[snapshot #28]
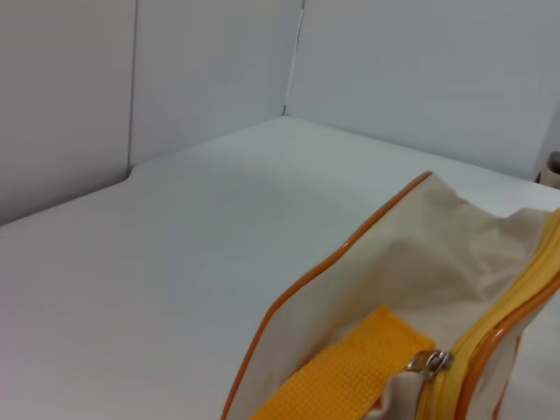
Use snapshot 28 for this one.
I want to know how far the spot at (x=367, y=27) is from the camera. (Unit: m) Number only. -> 0.862
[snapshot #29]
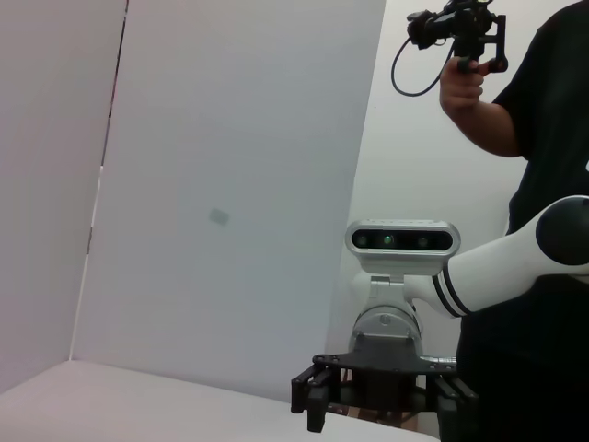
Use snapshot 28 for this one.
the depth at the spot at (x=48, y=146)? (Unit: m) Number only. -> 0.487
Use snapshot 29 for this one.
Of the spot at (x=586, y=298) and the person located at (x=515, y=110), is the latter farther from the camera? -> yes
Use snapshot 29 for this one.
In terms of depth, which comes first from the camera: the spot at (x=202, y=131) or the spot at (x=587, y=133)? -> spot at (x=587, y=133)
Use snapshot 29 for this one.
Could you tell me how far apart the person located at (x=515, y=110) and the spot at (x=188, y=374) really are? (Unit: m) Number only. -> 0.686
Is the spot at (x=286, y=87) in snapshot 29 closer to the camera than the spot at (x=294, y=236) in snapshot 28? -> no
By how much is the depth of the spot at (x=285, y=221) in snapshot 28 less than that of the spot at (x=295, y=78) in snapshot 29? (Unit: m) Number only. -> 0.355
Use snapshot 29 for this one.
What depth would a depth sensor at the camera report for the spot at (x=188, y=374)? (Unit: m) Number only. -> 0.935
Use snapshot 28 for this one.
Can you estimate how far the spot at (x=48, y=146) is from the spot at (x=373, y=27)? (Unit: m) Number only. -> 0.570
